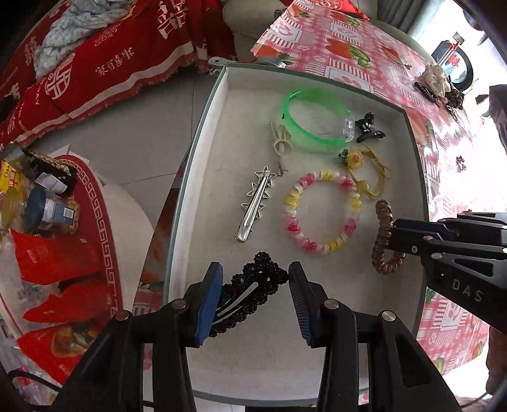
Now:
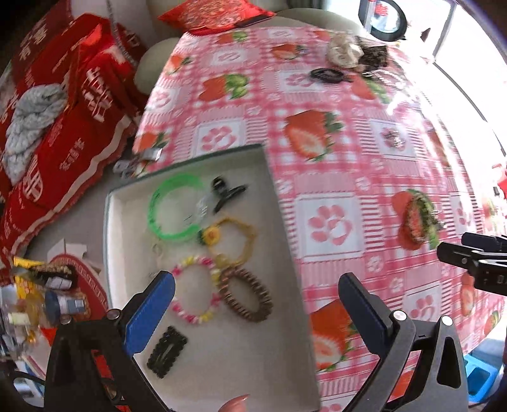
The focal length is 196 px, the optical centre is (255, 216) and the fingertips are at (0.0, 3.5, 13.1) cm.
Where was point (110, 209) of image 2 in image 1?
[220, 84]
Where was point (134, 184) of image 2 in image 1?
[266, 73]
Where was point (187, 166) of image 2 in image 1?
[336, 88]
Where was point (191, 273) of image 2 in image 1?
[323, 189]
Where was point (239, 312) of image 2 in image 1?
[377, 252]
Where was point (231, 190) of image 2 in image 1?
[377, 131]
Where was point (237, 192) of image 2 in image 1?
[379, 135]
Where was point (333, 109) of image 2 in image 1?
[429, 118]
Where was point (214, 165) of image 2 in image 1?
[354, 103]
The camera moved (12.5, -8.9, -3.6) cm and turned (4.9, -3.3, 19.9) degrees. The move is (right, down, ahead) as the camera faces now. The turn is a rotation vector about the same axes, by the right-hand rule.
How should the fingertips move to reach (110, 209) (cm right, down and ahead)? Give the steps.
Match in image 1: (220, 84)
Lens distortion: too large to triangulate
Estimated depth ≈ 20.3 cm
Right of the camera ≈ -18.8 cm
Down from the camera ≈ -0.9 cm
Offset = (right, down, depth) - fingertips = (-18.8, -0.9, 20.3) - (0.0, 3.5, 13.1) = (-18.8, -4.4, 7.2) cm
Would the fingertips close on that exact spot? no
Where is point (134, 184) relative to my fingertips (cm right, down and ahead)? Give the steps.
Match in image 1: (266, 73)
Lens distortion: too large to triangulate
Estimated depth ≈ 20.5 cm
Right of the camera ≈ -14.8 cm
Down from the camera ≈ -3.9 cm
Offset = (right, down, depth) - fingertips = (-14.8, -3.9, 20.5) - (0.0, 3.5, 13.1) = (-14.8, -7.4, 7.4) cm
Would the fingertips close on that exact spot? no
